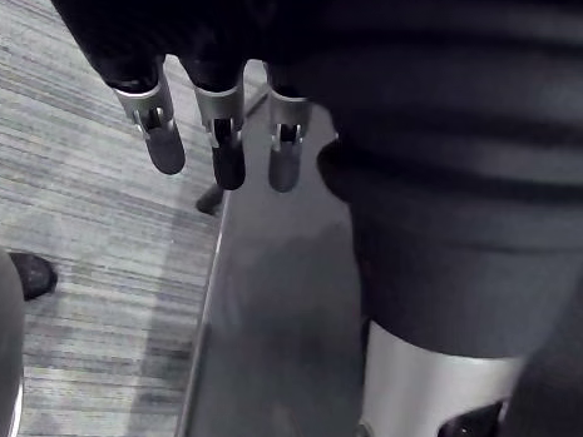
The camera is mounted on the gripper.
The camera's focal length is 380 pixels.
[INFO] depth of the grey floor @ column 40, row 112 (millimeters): 569
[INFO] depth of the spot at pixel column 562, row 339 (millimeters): 98
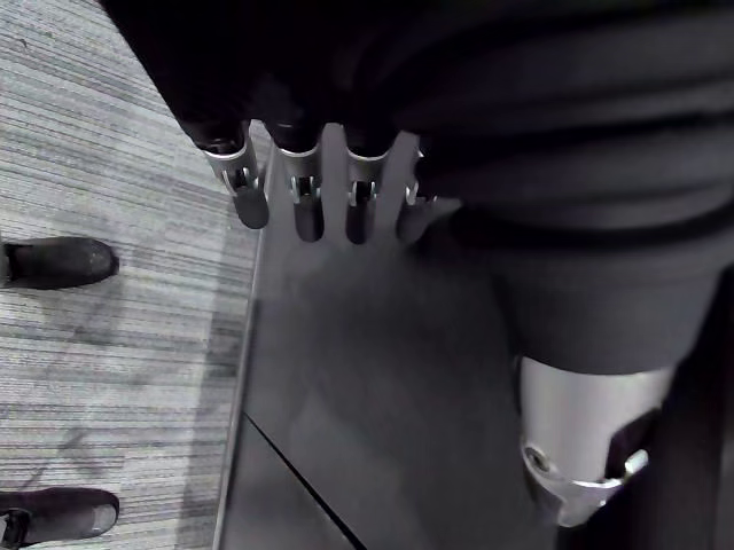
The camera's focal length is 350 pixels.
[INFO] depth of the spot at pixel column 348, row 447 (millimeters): 156
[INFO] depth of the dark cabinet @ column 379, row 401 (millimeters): 142
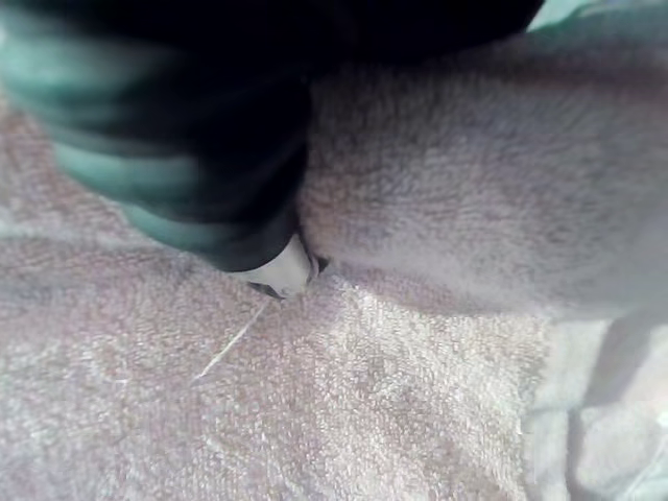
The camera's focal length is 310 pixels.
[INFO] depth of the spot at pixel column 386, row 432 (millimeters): 120
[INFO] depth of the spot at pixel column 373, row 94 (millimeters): 69
